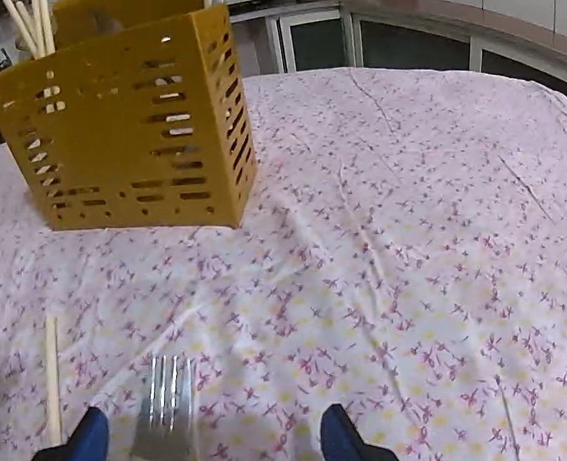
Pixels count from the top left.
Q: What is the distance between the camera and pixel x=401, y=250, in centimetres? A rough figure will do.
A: Relative to the camera, pixel x=401, y=250 sits at a depth of 21 cm.
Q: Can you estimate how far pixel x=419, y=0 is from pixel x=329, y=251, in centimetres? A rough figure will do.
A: The actual distance between pixel x=329, y=251 and pixel x=419, y=0 is close to 152 cm.
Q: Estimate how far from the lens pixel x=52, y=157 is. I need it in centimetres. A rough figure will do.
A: The estimated depth of pixel x=52, y=157 from the camera is 22 cm.
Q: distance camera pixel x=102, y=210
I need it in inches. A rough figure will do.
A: The distance between the lens and pixel x=102, y=210 is 10 in.
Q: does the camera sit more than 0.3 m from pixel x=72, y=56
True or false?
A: False.
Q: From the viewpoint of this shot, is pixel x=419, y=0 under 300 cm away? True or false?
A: True.
